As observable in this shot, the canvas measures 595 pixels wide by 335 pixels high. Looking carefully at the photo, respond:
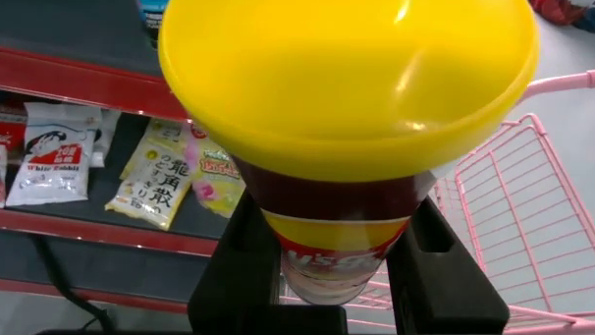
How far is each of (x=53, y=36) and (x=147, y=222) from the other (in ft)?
1.342

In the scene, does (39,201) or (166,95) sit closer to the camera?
(166,95)

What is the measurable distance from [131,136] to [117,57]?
0.482 meters

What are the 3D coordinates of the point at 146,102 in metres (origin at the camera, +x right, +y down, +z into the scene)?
(-0.148, -0.063, 0.318)

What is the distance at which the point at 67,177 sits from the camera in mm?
633

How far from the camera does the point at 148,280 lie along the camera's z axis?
0.949m

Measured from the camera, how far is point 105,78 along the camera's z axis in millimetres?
305

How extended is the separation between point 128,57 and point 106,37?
0.037m

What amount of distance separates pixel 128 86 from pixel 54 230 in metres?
0.502

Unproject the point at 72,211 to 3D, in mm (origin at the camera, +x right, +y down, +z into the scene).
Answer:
(-433, 85, 624)

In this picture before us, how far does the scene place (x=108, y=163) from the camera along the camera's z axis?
0.687m

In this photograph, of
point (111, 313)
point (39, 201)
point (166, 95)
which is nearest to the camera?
point (166, 95)

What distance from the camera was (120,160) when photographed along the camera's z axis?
695mm

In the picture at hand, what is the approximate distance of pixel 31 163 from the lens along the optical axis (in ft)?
2.068

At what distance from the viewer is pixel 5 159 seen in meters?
0.629

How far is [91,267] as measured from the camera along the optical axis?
944 millimetres

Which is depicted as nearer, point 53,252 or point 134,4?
point 134,4

